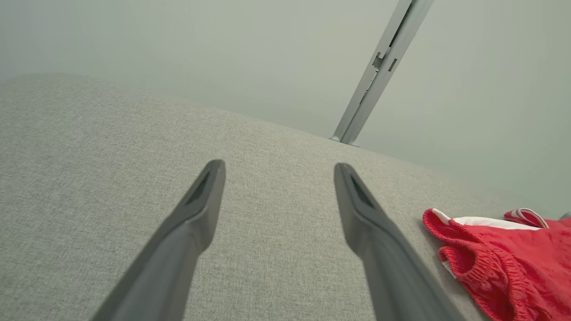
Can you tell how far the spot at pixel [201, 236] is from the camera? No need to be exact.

The estimated depth of the spot at pixel [201, 236] from the camera is 8 centimeters.

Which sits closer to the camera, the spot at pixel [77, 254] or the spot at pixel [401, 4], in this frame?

Of the spot at pixel [77, 254] and the spot at pixel [401, 4], the one in front from the camera's view is the spot at pixel [77, 254].

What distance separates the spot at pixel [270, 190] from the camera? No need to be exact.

The range from the camera to the spot at pixel [270, 190] is 29 centimeters.

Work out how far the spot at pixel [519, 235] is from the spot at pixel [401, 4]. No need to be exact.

Taking depth into account, the spot at pixel [519, 235] and the spot at pixel [401, 4] are 53 centimeters apart.

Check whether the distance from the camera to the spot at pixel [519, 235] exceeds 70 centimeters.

no

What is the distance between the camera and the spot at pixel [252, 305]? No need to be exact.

In this image, the depth of the spot at pixel [252, 305] is roughly 19 centimeters.

